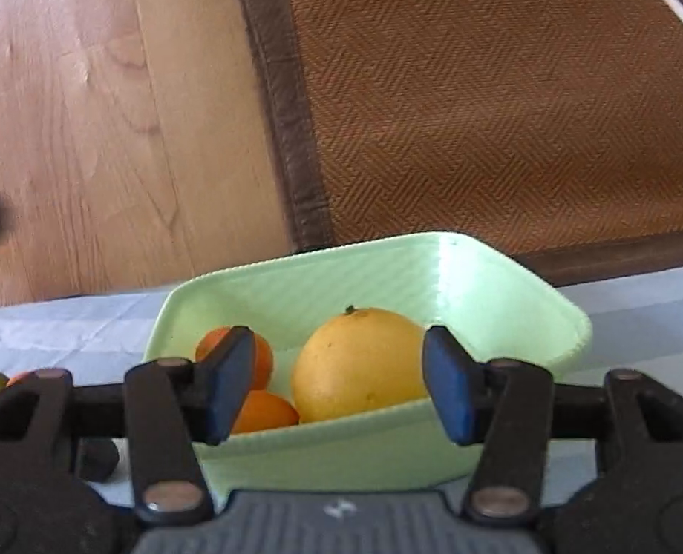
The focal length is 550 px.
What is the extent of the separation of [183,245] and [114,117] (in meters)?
0.13

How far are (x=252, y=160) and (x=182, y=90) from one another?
0.269ft

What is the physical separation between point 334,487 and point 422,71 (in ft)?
1.01

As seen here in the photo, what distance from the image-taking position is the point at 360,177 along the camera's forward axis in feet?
1.38

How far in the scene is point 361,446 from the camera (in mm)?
175

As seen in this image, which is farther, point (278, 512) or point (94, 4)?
point (94, 4)

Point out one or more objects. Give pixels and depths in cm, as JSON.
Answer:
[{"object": "brown woven mat", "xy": [498, 66], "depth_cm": 38.2}, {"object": "wooden board", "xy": [1, 44], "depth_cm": 41.0}, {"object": "large yellow-orange citrus", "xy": [361, 366], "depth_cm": 20.0}, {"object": "pale green basket", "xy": [505, 281], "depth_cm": 26.5}]

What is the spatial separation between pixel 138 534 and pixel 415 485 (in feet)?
0.53

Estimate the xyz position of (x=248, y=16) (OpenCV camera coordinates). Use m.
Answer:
(-0.069, -0.190, 0.371)

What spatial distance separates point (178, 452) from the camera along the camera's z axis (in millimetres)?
69

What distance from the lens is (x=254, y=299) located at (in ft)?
1.06

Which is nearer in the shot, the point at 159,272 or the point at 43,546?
the point at 43,546

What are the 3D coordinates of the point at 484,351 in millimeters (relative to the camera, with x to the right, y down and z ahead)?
(74, 40, 281)

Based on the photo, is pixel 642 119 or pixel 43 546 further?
pixel 642 119

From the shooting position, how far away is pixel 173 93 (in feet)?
1.38

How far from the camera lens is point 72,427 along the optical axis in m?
0.08

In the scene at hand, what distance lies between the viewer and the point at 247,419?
218mm

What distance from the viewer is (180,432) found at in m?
0.07
